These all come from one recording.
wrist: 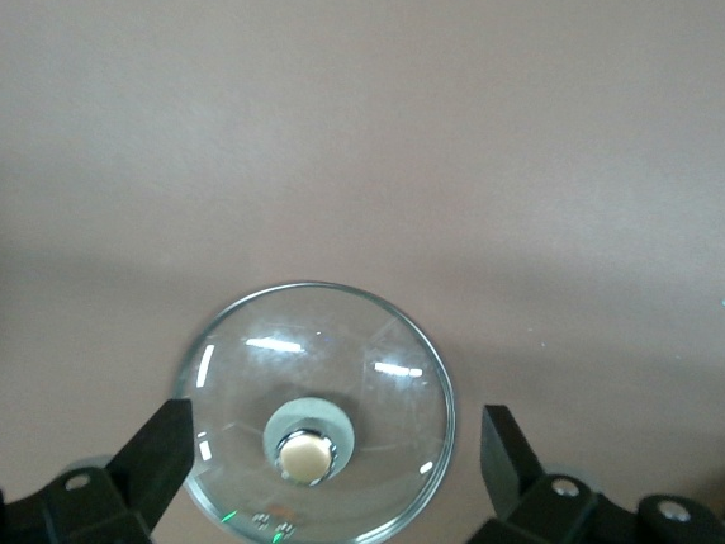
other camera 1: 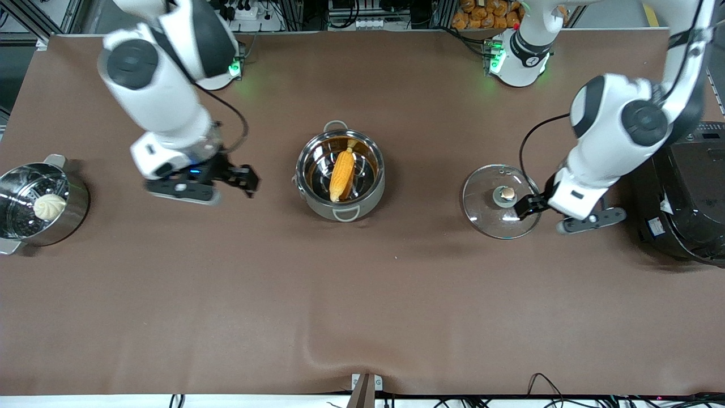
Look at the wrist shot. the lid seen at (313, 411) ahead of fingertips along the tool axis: 0.204 meters
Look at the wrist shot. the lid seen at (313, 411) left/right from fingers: left: 0.032 meters
